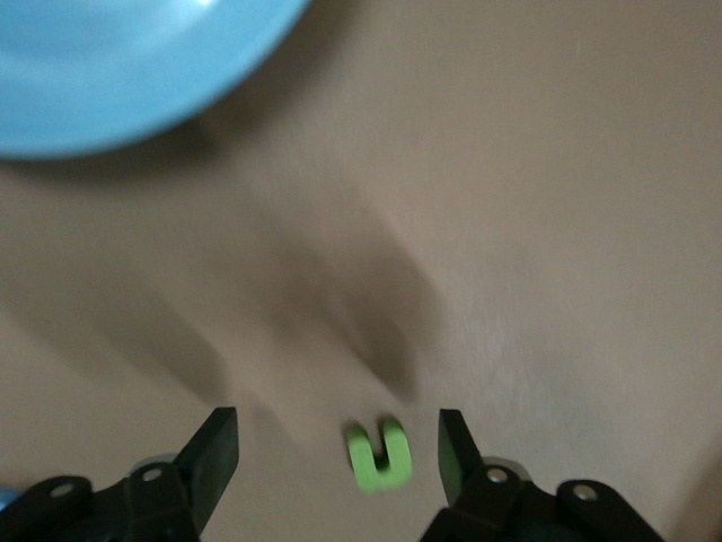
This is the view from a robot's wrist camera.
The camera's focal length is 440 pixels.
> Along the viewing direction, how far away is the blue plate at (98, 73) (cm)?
13
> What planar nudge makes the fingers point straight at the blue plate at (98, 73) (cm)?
left 7 and up 13
